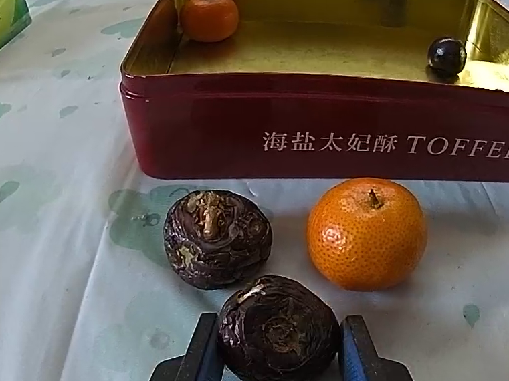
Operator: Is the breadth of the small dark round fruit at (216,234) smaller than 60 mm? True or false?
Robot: True.
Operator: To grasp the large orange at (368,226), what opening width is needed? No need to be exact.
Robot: ~41 mm.
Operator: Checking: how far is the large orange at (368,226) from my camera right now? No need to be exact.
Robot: ~127 mm.
